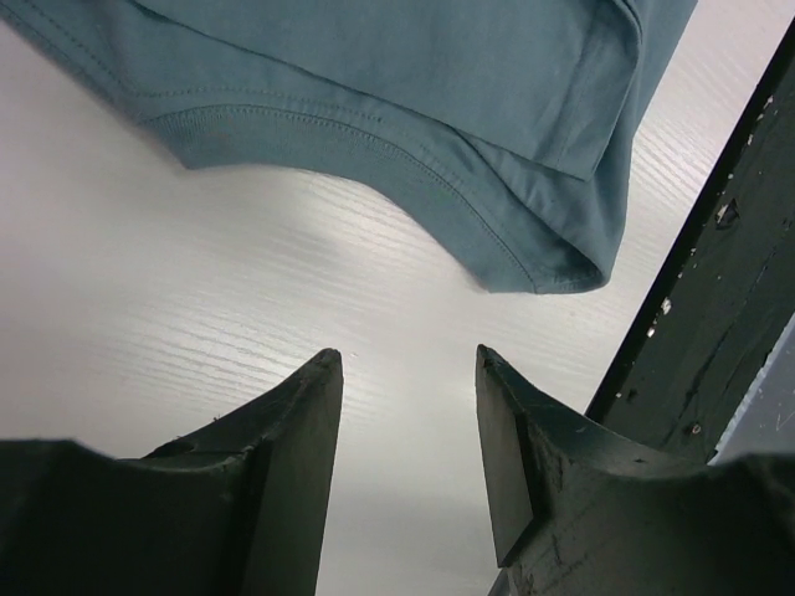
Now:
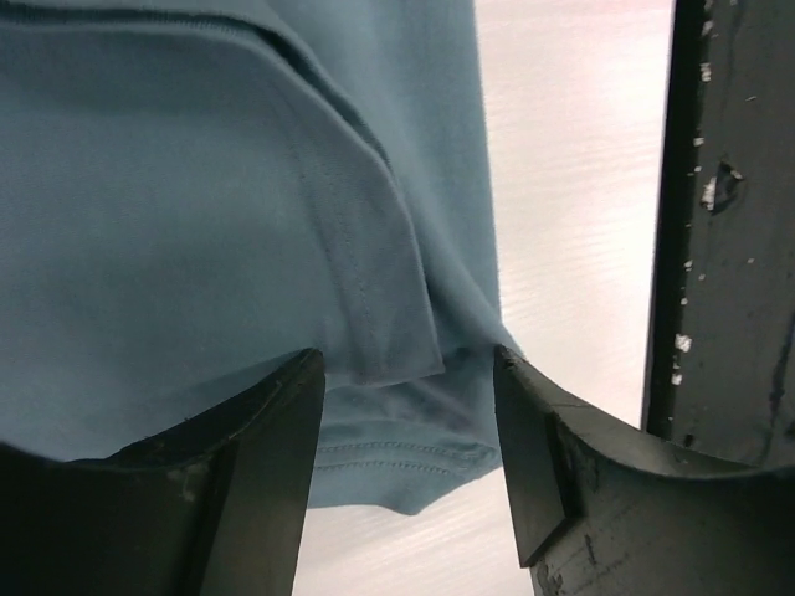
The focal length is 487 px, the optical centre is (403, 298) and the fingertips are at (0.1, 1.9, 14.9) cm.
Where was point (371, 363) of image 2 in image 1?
[558, 145]
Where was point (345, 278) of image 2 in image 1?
[578, 83]
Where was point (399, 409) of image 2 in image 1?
[542, 193]
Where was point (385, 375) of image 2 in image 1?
[560, 159]
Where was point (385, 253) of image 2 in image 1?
[608, 81]
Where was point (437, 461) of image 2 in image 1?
[524, 260]
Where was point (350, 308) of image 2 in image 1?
[568, 103]
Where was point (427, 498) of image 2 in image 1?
[503, 284]
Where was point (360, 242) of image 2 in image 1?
[601, 66]
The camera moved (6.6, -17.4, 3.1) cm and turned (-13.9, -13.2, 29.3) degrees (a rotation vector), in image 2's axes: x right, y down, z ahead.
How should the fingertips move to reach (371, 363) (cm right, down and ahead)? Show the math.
Match in image 1: (558, 145)
Lens distortion: small
Corrected for the turn = (558, 145) rotated by (13.9, 13.2, -29.3) degrees = (564, -123)
Parallax in y = -123 − 363 = -486 px
Pixels from centre = -123 − 298 = -421 px
Depth = (focal length × move down − pixels from centre × move ahead) / parallax = (487 × (-17.4) − (-421) × 3.1) / (-486) = (-8473.8 − (-1305.1)) / (-486) = -7168.7 / (-486) = 14.8 cm
Right of the camera = (x − centre x) × depth / focal length = (371 − 403) × 14.8 / 487 = -1.0 cm
Down from the camera = (y − centre y) × depth / focal length = (363 − 298) × 14.8 / 487 = 2.0 cm
From the fingertips = (right, down, depth) − fingertips = (-1.0, 2.0, 14.8) − (0.1, 1.9, 14.9) = (-1.1, 0.1, -0.1) cm
Between the fingers? yes
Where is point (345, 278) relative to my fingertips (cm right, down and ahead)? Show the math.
Match in image 1: (578, 83)
Lens distortion: small
Corrected for the turn = (578, 83) rotated by (13.9, 13.2, -29.3) degrees = (553, -220)
Parallax in y = -220 − 278 = -498 px
Pixels from centre = -220 − 298 = -518 px
Depth = (focal length × move down − pixels from centre × move ahead) / parallax = (487 × (-17.4) − (-518) × 3.1) / (-498) = (-8473.8 − (-1605.8)) / (-498) = -6868 / (-498) = 13.8 cm
Right of the camera = (x − centre x) × depth / focal length = (345 − 403) × 13.8 / 487 = -1.6 cm
Down from the camera = (y − centre y) × depth / focal length = (278 − 298) × 13.8 / 487 = -0.6 cm
From the fingertips = (right, down, depth) − fingertips = (-1.6, -0.6, 13.8) − (0.1, 1.9, 14.9) = (-1.7, -2.5, -1.1) cm
Between the fingers? no
